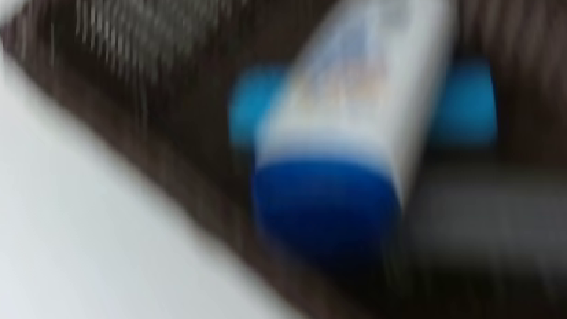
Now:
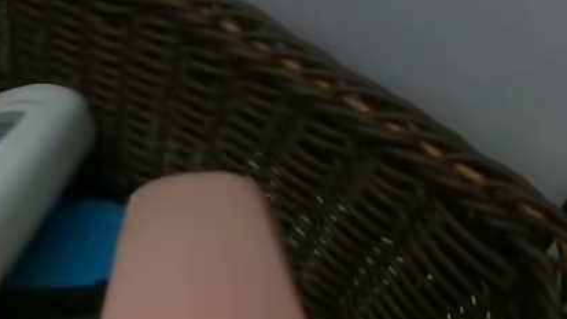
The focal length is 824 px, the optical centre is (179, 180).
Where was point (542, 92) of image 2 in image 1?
out of view
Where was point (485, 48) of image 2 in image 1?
out of view
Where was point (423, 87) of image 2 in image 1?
out of view
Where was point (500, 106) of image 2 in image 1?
out of view
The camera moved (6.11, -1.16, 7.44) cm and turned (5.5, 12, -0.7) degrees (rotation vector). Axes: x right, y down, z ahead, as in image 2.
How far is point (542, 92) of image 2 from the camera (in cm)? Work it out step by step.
Same point in image 1: out of view, so can't triangulate
Depth ≈ 29.3 cm
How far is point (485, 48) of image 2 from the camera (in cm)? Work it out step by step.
Same point in image 1: out of view, so can't triangulate
Depth ≈ 29.5 cm
